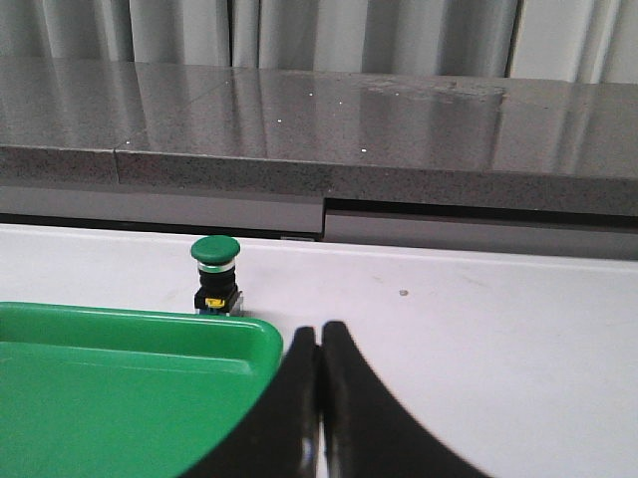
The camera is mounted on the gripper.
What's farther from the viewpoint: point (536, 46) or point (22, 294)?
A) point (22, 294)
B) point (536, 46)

B

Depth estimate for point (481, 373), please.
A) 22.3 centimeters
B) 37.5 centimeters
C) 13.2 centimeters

B

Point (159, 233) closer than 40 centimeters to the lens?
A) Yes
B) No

B

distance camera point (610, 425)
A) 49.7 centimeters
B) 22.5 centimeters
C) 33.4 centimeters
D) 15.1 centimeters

C

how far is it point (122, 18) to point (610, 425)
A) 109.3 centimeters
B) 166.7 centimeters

A

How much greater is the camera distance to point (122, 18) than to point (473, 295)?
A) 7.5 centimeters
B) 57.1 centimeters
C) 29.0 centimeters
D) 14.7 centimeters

B

